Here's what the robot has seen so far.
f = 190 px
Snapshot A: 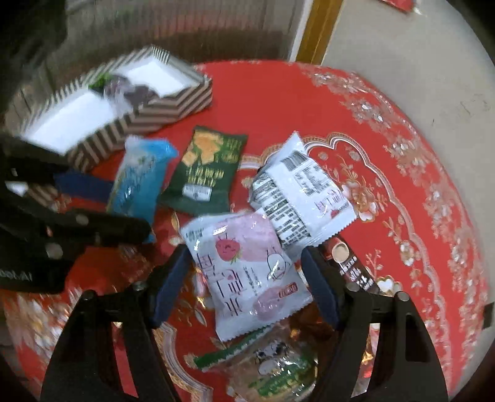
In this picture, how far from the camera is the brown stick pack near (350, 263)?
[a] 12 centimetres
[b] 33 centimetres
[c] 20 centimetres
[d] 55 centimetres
a

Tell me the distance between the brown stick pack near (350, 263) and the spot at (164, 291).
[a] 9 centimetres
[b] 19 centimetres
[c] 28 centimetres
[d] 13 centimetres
d

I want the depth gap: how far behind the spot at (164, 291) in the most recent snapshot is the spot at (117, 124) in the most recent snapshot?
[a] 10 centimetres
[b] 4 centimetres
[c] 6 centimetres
c

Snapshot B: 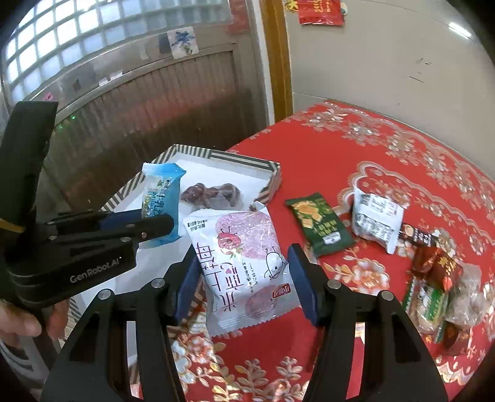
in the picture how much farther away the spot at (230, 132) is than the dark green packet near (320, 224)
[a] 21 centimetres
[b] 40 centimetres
b

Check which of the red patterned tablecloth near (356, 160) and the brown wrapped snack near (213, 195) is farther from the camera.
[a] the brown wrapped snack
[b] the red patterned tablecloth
b

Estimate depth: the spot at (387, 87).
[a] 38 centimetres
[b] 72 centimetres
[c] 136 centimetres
a

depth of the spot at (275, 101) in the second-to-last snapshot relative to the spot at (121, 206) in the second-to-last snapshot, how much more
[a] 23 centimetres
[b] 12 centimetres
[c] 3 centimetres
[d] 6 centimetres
b

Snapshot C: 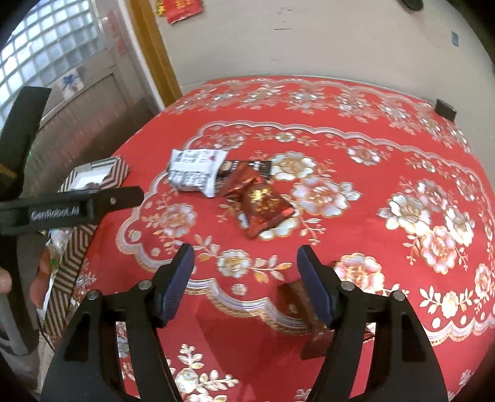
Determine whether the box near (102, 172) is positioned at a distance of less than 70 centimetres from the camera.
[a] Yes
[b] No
a

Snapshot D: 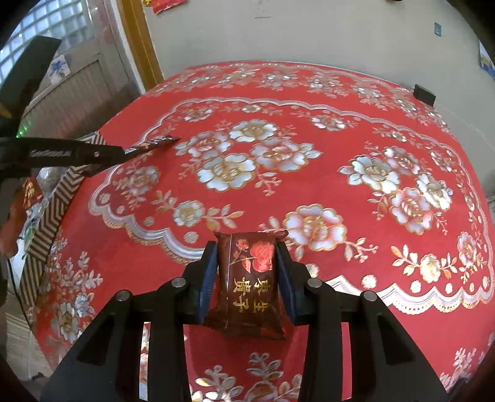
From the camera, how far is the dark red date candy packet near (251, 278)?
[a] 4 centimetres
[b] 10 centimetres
b

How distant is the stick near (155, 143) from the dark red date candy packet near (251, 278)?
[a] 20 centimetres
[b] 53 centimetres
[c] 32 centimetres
a

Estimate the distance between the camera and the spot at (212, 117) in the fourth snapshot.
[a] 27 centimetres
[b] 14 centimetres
a

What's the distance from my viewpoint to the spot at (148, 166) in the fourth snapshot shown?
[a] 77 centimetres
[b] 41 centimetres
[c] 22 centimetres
c

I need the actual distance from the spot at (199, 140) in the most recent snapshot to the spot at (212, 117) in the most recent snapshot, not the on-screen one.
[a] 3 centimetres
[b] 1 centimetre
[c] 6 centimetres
c

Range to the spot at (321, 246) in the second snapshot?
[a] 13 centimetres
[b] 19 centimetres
b

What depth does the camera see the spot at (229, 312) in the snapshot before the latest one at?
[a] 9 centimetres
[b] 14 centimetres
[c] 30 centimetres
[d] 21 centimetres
b

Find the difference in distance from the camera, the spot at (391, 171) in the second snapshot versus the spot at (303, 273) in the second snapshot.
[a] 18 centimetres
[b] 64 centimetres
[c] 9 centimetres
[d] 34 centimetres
a

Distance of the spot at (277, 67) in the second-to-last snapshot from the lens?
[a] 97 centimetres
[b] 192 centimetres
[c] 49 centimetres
c

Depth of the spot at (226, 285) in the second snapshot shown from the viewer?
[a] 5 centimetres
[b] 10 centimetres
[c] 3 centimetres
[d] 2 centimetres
b

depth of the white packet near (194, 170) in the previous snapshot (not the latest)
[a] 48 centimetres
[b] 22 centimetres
b

